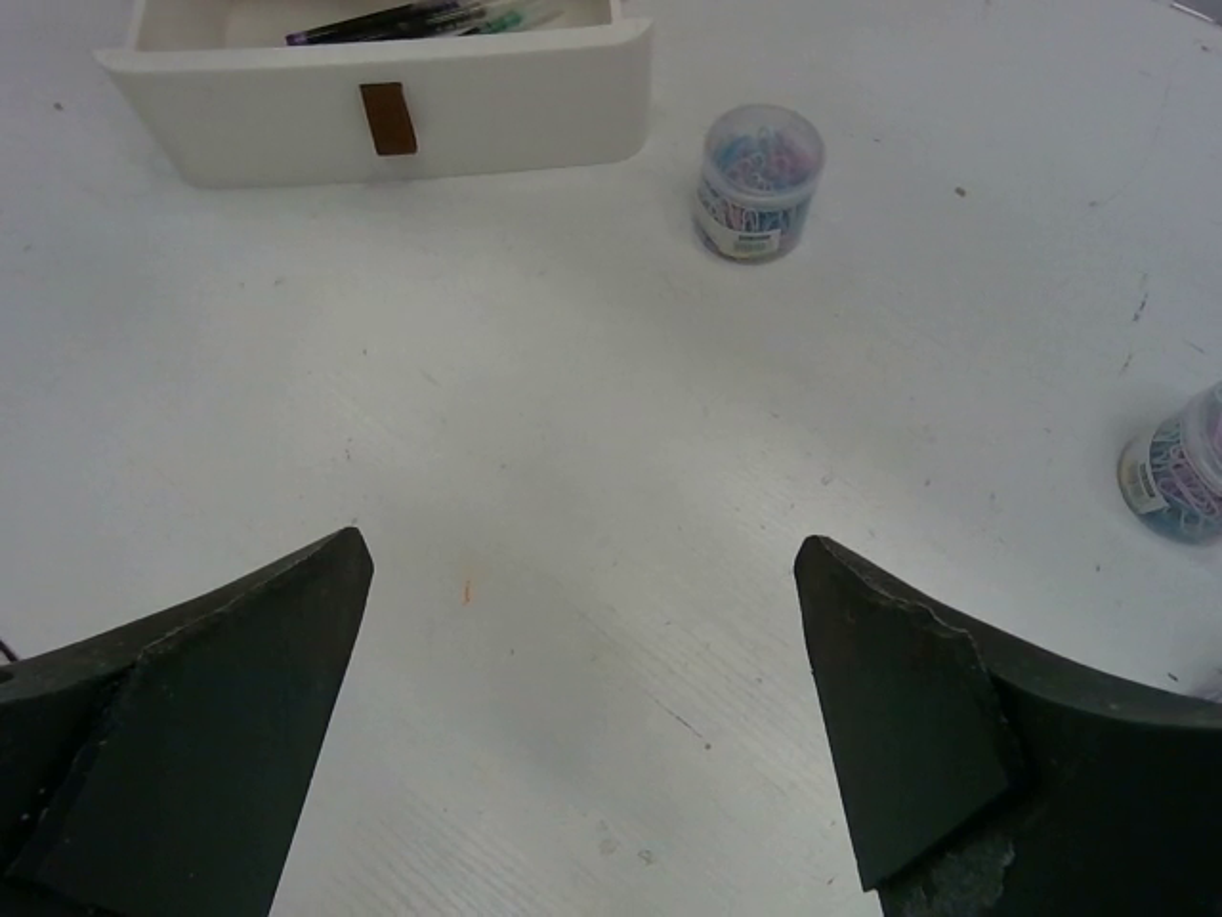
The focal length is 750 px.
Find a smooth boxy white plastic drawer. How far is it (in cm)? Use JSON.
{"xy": [243, 109], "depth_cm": 37.1}
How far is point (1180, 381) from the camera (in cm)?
37.1
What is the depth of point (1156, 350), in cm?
37.7
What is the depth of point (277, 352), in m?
0.378
